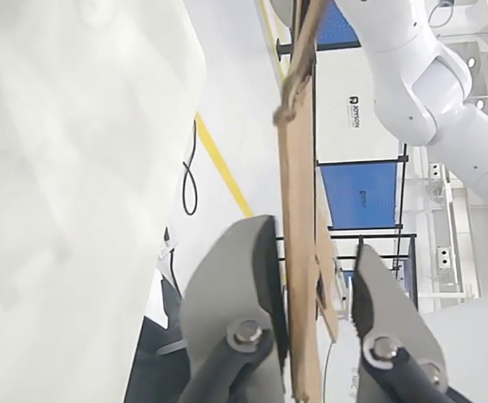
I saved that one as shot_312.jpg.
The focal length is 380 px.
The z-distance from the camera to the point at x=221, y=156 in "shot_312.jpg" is 2.25 meters.
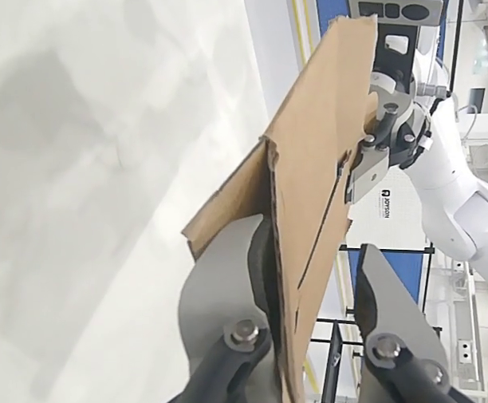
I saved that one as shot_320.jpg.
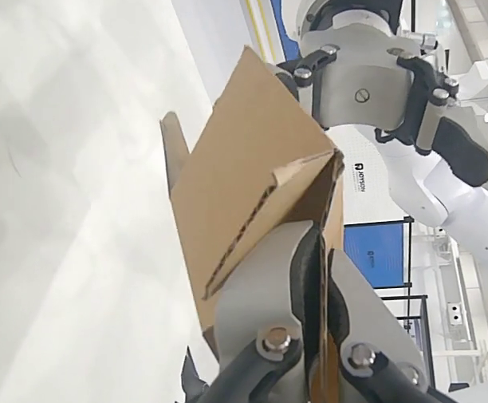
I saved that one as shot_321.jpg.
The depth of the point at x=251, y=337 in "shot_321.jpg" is 0.09 meters.
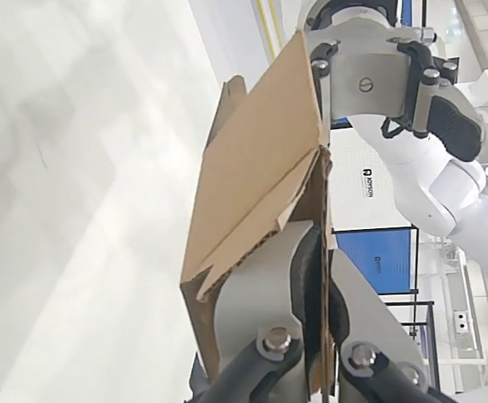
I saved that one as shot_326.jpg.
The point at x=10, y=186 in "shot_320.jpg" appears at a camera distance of 0.25 meters.
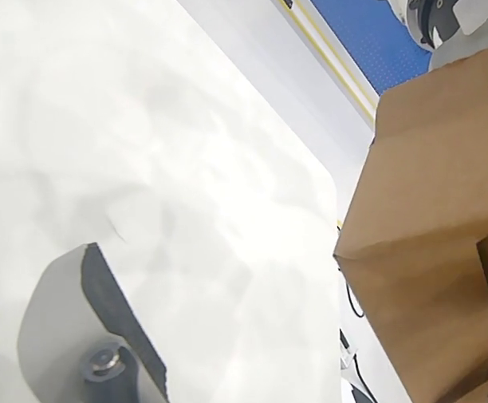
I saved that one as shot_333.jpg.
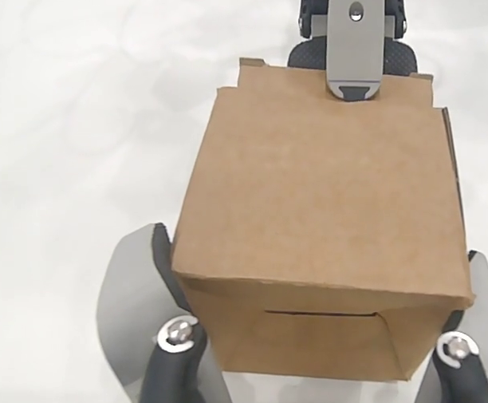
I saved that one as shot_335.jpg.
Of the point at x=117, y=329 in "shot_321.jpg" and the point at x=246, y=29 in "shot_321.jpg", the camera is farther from the point at x=246, y=29 in "shot_321.jpg".
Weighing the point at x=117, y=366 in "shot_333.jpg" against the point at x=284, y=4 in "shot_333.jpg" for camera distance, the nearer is the point at x=117, y=366 in "shot_333.jpg".
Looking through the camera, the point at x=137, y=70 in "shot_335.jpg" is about 0.29 meters away.
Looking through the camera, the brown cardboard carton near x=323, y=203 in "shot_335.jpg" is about 0.11 meters away.
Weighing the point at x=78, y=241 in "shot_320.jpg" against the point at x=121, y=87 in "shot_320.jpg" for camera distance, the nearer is the point at x=78, y=241 in "shot_320.jpg".
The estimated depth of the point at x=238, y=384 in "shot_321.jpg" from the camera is 0.08 meters.
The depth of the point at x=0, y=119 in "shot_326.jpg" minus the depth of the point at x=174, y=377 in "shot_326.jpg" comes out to -0.16 meters.
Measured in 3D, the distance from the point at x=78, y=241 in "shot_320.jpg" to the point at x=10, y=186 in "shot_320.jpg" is 0.06 meters.
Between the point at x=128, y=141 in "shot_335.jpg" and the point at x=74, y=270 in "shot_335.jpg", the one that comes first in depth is the point at x=74, y=270 in "shot_335.jpg".
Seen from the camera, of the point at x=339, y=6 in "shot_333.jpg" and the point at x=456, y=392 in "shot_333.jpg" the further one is the point at x=339, y=6 in "shot_333.jpg".
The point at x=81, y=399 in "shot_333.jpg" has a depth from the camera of 0.08 meters.
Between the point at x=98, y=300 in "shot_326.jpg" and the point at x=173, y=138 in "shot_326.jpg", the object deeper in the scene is the point at x=173, y=138 in "shot_326.jpg".
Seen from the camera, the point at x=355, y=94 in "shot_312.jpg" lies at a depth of 3.69 meters.
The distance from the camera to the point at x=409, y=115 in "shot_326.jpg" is 0.22 meters.
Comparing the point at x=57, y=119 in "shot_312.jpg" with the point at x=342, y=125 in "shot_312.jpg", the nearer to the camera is the point at x=57, y=119 in "shot_312.jpg".
